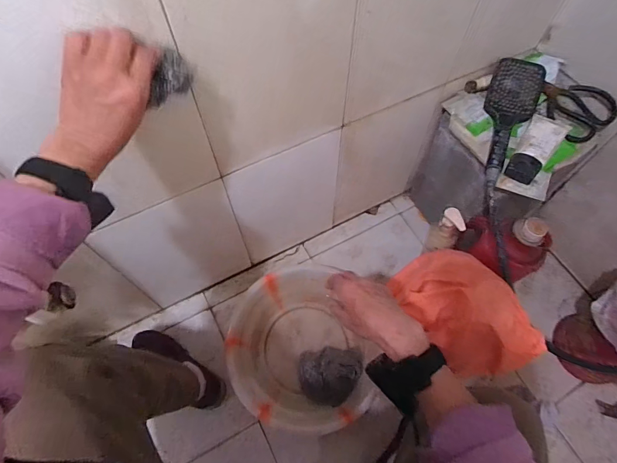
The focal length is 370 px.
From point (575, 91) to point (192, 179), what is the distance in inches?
29.06

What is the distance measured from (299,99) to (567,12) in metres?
0.574

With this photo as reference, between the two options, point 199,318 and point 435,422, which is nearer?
point 435,422

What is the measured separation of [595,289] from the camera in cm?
89.6

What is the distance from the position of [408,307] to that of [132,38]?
1.886 feet

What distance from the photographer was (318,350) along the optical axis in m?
0.854

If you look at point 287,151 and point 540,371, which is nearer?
point 287,151

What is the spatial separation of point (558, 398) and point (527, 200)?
0.456 metres

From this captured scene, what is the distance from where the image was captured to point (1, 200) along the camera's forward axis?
0.292m

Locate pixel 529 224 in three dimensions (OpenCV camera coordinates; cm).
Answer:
(38.4, -1.2, 65.2)

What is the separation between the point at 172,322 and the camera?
0.899 m

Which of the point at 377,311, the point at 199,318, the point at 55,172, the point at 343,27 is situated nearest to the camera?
the point at 55,172

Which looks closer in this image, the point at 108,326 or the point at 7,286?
the point at 7,286

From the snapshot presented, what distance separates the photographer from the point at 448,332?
639 millimetres

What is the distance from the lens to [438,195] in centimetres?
96.8

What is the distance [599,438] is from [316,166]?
81.9 centimetres

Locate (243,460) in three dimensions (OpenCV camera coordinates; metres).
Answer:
(-0.136, 0.481, 0.787)

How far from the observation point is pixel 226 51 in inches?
18.35

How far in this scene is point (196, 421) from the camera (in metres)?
0.812

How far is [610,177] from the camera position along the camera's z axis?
2.617 feet

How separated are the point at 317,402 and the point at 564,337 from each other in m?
0.590

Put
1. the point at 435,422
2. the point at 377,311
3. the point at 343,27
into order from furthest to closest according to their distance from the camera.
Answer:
the point at 343,27 → the point at 377,311 → the point at 435,422

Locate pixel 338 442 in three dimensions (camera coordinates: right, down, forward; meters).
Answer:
(0.064, 0.451, 0.801)
